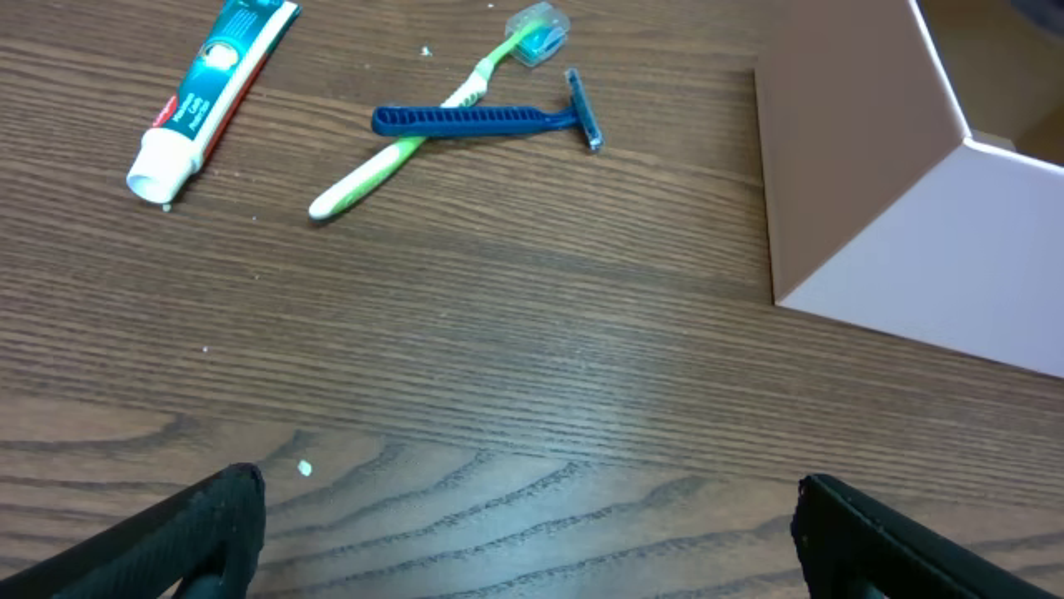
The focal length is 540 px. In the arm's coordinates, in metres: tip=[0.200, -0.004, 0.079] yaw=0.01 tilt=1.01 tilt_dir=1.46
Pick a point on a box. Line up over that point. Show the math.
Box: at (910, 89)
Where the gripper would land: (473, 552)
Error right in the image: about 0.135 m
Error up in the image: about 0.146 m
Image right, in the arm's axes = (cos(yaw), sin(yaw)) = (cos(0.01), sin(0.01)) = (1.000, 0.010)
Image up, in the arm's axes = (-sin(yaw), cos(yaw)) = (-0.010, 1.000)
Move = error right * image right + error up * image up = 0.135 * (1.000, 0.010) + 0.146 * (-0.010, 1.000) = (0.134, 0.147) m
Goal = tip + move = (0.200, -0.004) + (0.134, 0.147) = (0.334, 0.143) m
Distance to move = sqrt(0.134^2 + 0.147^2) = 0.199 m
Lined up before the move (within 0.02 m)? 0.199 >= 0.02, so no
